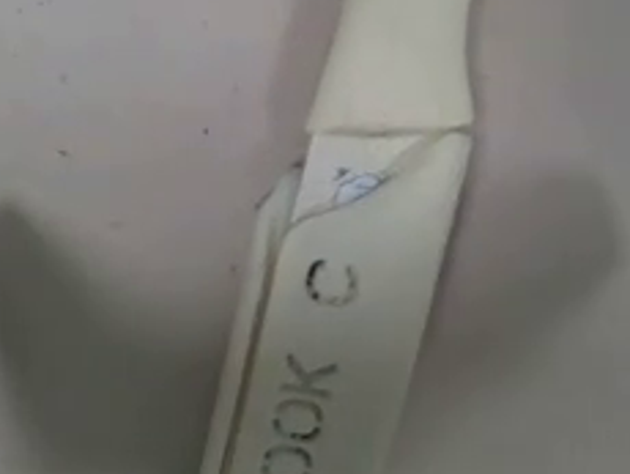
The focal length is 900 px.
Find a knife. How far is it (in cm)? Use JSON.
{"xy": [351, 368], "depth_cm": 12.8}
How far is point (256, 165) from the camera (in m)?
0.128
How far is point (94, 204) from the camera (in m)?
0.126
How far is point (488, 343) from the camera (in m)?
0.134
